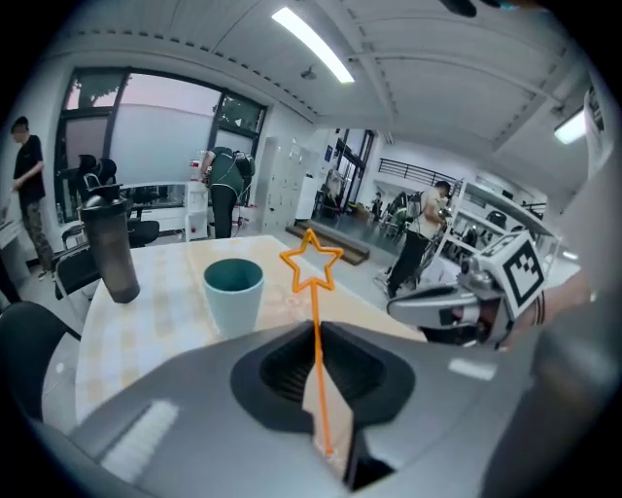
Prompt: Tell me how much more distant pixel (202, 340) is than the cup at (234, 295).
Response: approx. 0.023 m

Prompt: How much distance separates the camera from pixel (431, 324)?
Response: approx. 0.118 m

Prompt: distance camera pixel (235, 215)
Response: approx. 2.363 m

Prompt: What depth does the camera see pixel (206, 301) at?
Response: approx. 0.242 m

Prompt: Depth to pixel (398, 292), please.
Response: approx. 1.948 m

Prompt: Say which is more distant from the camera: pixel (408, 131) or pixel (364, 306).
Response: pixel (408, 131)

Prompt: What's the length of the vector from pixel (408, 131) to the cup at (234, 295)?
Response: approx. 3.303 m

